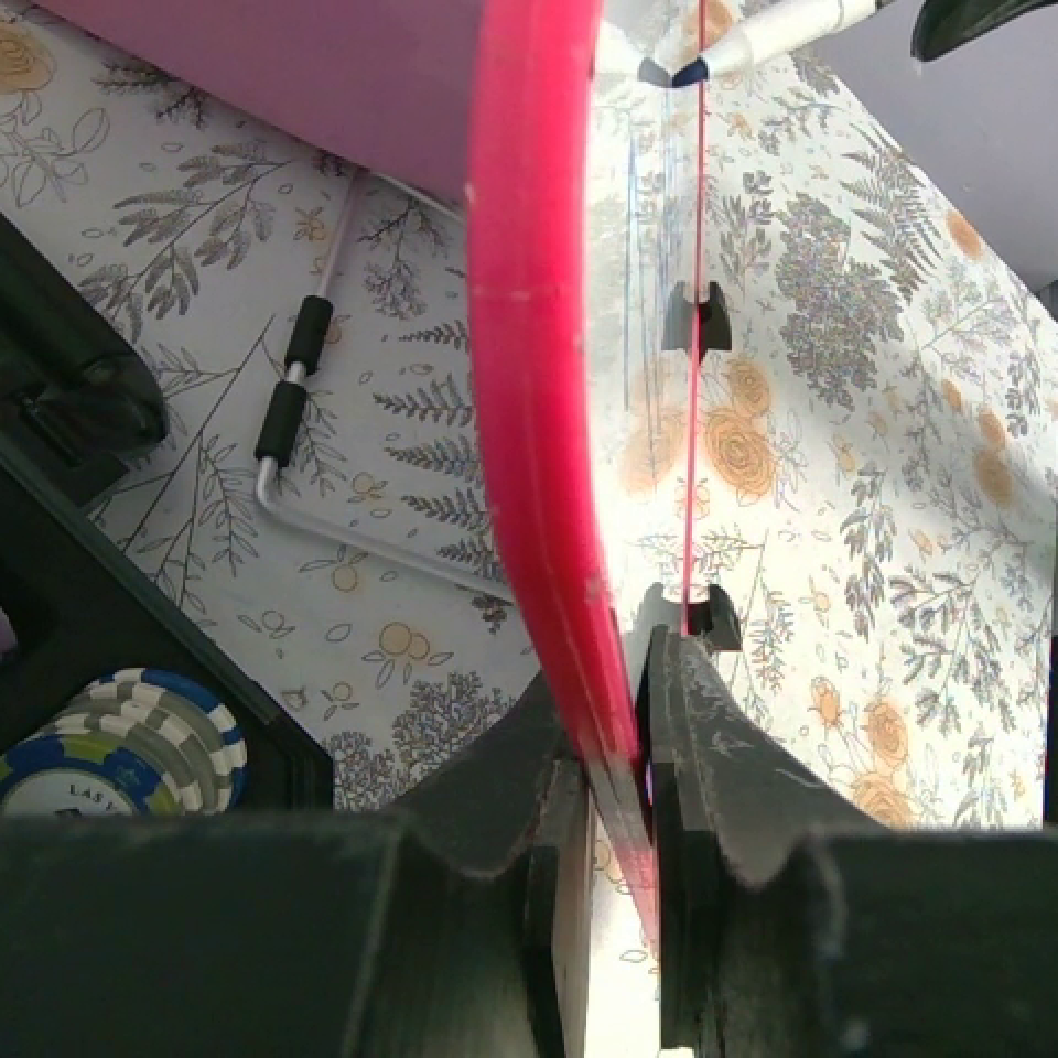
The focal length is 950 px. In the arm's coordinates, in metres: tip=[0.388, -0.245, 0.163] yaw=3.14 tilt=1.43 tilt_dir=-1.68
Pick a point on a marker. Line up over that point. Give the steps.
Marker: at (717, 60)
Where the gripper would land: (316, 832)
Error right in the image ~ -0.009 m (as if seen from straight overhead; perspective puts the point's pixel right of the landing spot)
Error up in the image ~ 0.098 m
Image right, in the arm's axes = (cos(yaw), sin(yaw)) = (cos(3.14), sin(3.14)) = (-1.000, 0.002)
Image up, in the arm's axes = (-sin(yaw), cos(yaw)) = (-0.002, -1.000)
Move = error right * image right + error up * image up = -0.009 * (-1.000, 0.002) + 0.098 * (-0.002, -1.000) = (0.009, -0.098) m
Goal = tip + move = (0.388, -0.245) + (0.009, -0.098) = (0.397, -0.343) m
Length of the move = sqrt(0.009**2 + (-0.098)**2) = 0.098 m
Already lined up (within 0.02 m)? 0.098 >= 0.02, so no
